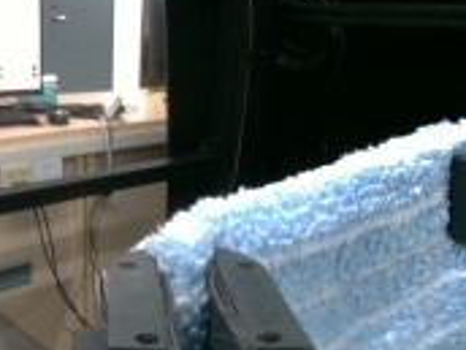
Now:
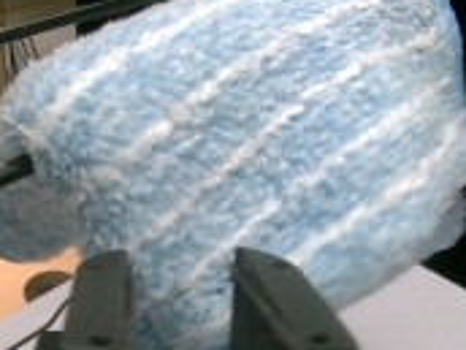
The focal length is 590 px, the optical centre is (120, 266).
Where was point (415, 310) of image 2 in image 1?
out of view
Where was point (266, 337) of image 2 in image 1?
on the gripper
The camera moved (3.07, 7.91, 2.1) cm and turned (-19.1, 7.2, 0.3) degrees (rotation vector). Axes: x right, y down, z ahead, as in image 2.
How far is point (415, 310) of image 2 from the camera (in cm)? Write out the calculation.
Match in image 1: out of view, so can't triangulate
Estimated depth ≈ 47.5 cm
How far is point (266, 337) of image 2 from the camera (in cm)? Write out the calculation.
Match in image 1: it moves with the camera, so can't triangulate
Estimated depth ≈ 8.2 cm
